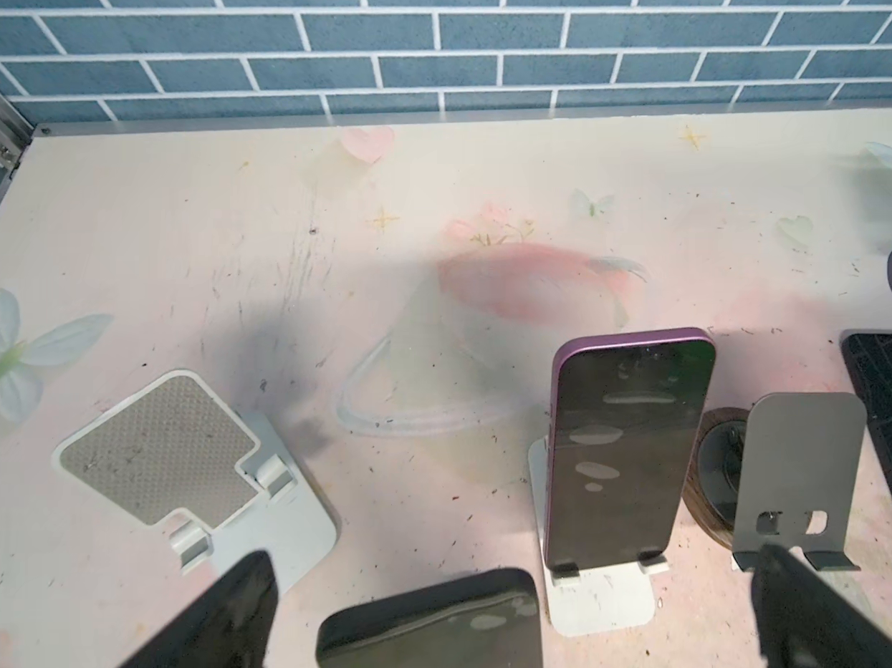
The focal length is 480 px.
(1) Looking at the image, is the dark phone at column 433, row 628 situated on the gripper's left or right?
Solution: Looks like left.
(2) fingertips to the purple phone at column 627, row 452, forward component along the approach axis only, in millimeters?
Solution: 105 millimeters or so.
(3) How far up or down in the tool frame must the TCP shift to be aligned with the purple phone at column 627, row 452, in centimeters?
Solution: Move 8 centimeters down.
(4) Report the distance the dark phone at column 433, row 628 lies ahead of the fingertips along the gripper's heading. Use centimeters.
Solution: 3 centimeters ahead.
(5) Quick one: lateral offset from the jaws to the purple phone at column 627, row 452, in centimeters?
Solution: Maybe 5 centimeters to the right.
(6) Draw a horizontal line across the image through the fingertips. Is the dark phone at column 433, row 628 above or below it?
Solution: The dark phone at column 433, row 628 appears below the fingertips in the image.
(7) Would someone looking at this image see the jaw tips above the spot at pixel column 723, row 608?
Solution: Yes.
